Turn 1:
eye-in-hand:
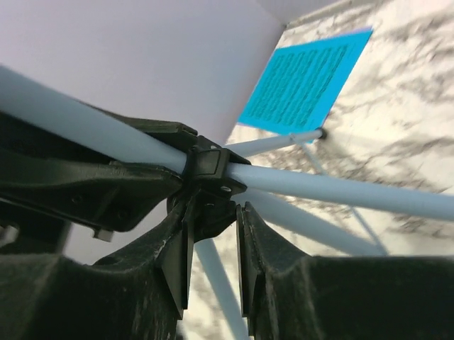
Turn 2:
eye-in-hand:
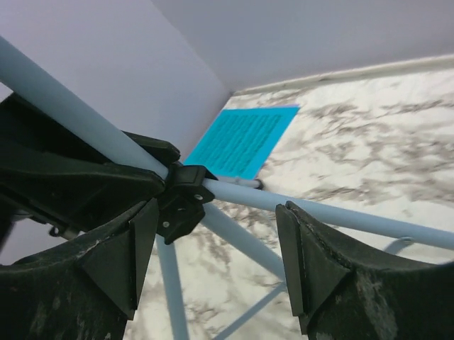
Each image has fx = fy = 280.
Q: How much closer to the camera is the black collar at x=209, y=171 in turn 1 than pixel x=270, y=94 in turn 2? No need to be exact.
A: 56 cm
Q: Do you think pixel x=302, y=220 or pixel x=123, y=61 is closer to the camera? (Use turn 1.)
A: Pixel x=302, y=220
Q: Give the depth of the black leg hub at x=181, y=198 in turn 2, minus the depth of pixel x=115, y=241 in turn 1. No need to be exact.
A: -54 cm
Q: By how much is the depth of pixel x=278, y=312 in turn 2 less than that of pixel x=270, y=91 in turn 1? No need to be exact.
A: 29 cm
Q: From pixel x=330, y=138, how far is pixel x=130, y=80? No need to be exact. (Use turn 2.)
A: 53 cm
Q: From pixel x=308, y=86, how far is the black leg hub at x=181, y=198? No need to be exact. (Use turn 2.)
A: 52 cm
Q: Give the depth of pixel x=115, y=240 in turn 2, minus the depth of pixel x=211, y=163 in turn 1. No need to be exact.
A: -5 cm
